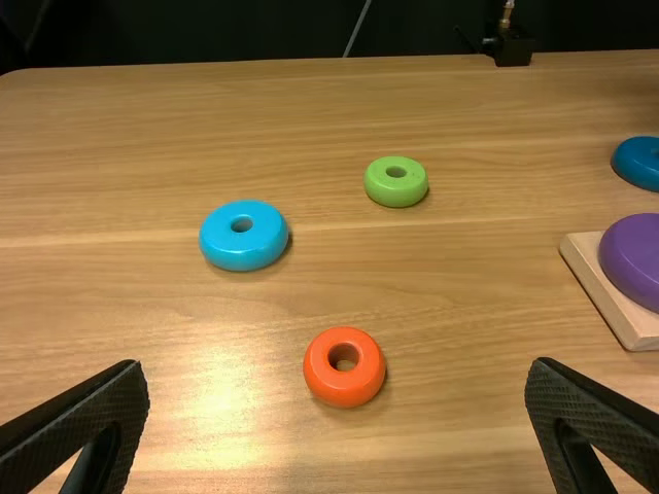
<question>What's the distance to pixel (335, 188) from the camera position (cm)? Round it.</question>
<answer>about 35cm</answer>
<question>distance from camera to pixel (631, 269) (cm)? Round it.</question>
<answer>about 23cm</answer>
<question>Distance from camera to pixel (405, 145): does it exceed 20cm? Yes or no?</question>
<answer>yes</answer>
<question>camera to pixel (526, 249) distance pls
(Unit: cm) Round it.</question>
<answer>about 29cm</answer>
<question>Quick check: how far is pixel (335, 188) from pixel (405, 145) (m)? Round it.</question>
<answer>about 0.10m</answer>
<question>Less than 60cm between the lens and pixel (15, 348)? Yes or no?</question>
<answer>yes</answer>
